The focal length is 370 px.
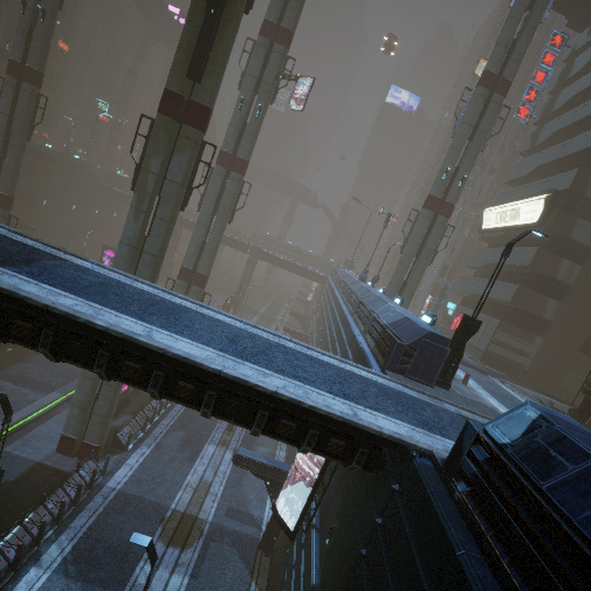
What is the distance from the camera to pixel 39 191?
51442 millimetres

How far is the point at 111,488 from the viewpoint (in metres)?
19.2

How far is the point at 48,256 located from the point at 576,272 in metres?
32.4

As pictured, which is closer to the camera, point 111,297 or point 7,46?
point 111,297

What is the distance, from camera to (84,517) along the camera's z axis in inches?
671

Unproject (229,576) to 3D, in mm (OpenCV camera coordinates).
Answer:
(-3011, 13053, 16517)

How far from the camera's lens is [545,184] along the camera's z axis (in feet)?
98.2

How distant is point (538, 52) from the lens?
168 ft

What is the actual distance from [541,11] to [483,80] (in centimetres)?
556

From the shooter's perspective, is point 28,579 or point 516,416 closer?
point 516,416

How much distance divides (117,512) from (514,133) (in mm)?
61144

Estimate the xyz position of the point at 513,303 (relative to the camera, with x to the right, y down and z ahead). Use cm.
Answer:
(1674, 72, 2778)

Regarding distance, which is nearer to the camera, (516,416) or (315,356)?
(516,416)

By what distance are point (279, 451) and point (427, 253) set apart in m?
19.1

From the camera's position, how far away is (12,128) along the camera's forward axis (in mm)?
29193

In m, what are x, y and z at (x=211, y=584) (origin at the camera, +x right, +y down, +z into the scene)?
(-3.71, 12.86, 15.84)

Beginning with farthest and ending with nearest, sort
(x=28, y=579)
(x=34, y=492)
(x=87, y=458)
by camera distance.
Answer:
(x=87, y=458)
(x=34, y=492)
(x=28, y=579)

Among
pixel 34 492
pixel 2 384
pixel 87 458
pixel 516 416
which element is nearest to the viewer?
pixel 516 416

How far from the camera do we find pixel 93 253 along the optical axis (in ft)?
223

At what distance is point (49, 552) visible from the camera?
14971 millimetres

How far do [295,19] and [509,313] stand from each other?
88.0 ft

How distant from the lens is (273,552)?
1861 centimetres

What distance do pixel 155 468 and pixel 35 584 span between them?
26.9ft
